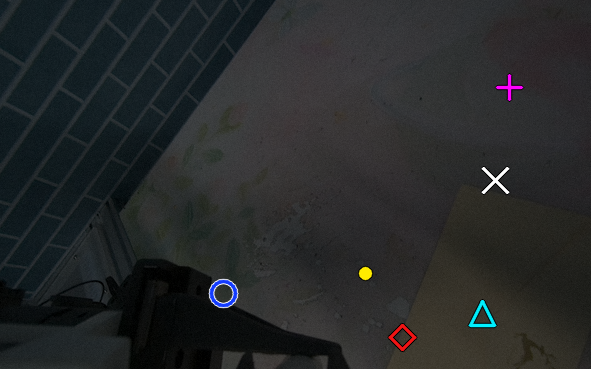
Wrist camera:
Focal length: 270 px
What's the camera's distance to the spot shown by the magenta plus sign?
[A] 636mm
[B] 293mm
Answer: [B] 293mm
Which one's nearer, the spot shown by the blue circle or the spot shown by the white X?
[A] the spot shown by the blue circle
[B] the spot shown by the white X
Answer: [B] the spot shown by the white X
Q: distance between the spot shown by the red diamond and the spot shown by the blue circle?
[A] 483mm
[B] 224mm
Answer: [B] 224mm
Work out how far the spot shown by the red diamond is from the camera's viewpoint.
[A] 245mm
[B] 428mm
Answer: [A] 245mm
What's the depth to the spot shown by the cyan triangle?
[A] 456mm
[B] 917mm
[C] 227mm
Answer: [C] 227mm
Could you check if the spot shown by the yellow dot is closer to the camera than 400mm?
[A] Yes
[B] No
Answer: [A] Yes
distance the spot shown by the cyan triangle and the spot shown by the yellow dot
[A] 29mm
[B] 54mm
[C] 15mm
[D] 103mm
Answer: [D] 103mm
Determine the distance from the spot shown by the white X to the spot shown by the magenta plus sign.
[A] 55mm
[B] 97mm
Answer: [B] 97mm
